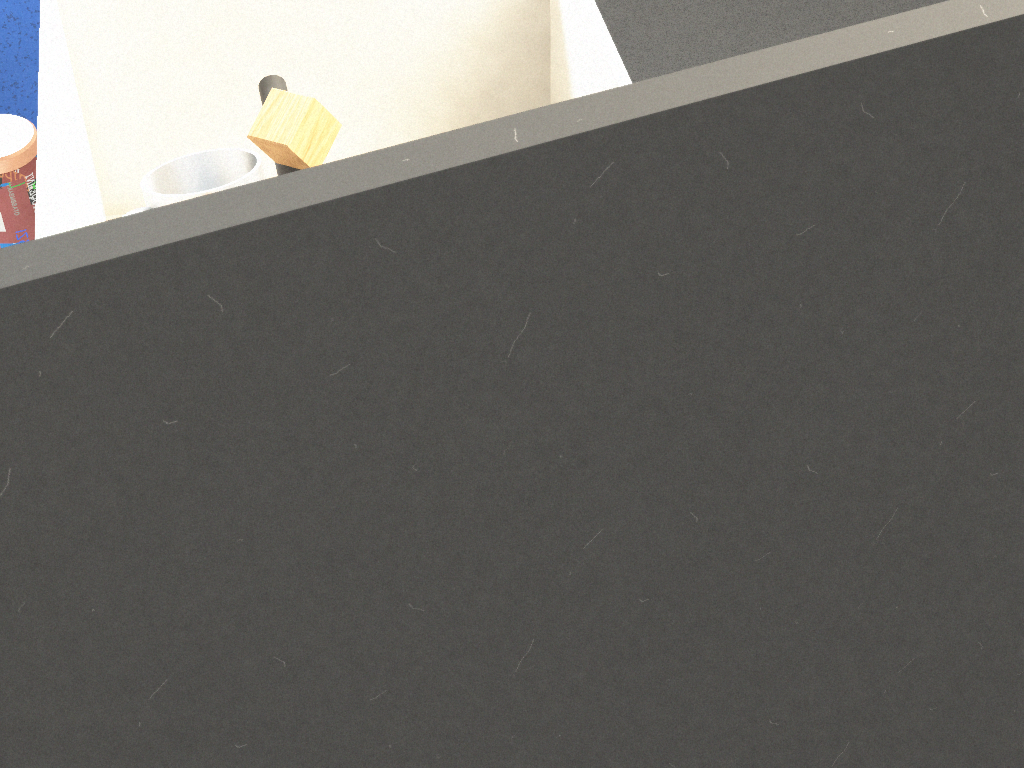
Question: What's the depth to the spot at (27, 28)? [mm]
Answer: roughly 1615 mm

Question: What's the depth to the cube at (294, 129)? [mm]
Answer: roughly 1177 mm

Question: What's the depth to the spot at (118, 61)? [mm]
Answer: roughly 1306 mm

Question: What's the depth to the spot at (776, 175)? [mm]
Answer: roughly 618 mm

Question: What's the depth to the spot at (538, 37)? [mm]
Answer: roughly 1365 mm

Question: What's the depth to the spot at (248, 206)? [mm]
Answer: roughly 538 mm

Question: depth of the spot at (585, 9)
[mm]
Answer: roughly 1213 mm

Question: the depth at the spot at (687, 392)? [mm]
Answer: roughly 676 mm

